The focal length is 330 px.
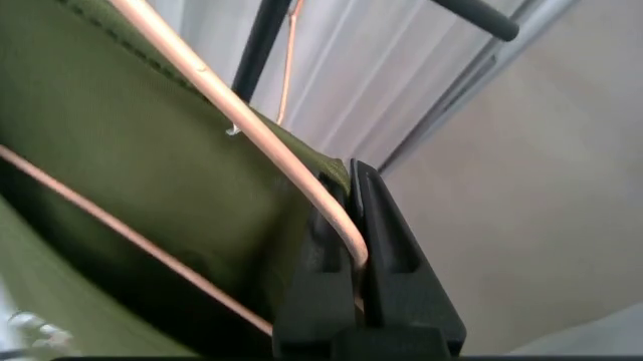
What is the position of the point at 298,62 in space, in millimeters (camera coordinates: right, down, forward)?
(-62, -368, 1021)

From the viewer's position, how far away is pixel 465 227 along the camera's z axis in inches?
45.71

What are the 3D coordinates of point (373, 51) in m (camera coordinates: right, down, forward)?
(0.181, -0.422, 1.069)

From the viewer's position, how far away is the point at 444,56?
119.6 cm

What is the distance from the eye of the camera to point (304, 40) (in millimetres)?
969

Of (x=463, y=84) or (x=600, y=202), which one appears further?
(x=463, y=84)

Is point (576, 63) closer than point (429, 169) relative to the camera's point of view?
Yes

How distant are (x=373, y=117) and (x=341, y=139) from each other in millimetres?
165

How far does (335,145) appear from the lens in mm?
1424

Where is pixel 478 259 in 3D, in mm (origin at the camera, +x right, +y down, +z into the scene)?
(556, 280, 1116)

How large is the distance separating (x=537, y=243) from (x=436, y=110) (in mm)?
660

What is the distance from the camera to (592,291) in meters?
0.879

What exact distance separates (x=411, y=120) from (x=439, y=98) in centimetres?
14.9

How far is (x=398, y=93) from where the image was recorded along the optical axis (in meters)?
1.277

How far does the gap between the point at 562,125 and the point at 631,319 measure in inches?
21.53

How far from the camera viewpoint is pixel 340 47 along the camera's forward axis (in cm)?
101.9

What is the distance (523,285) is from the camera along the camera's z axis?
1005 millimetres

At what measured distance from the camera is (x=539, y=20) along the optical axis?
3.373 ft

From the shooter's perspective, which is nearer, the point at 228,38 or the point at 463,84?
the point at 228,38

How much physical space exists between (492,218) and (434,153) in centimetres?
32.6

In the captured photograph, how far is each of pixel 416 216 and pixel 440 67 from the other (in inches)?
23.16
